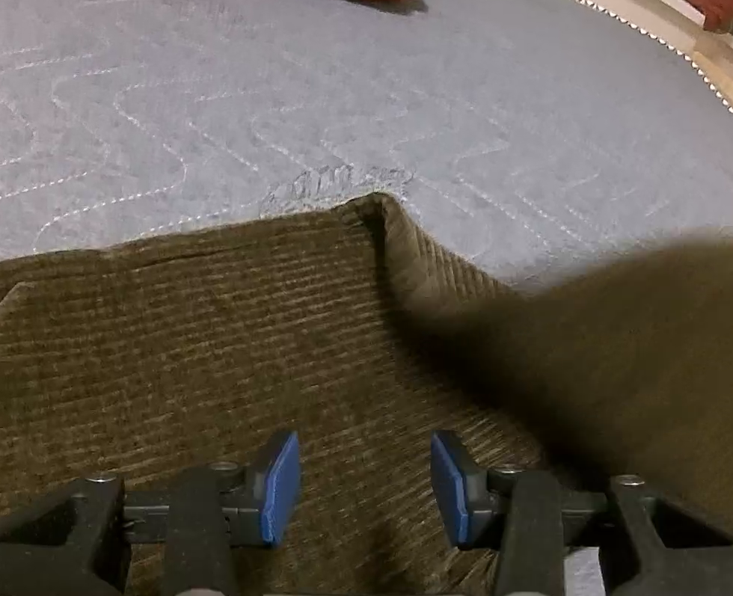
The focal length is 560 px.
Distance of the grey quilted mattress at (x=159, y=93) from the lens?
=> 37.7 cm
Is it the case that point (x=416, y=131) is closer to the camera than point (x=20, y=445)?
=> No
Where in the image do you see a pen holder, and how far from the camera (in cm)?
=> No pen holder visible
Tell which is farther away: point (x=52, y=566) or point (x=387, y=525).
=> Point (x=387, y=525)
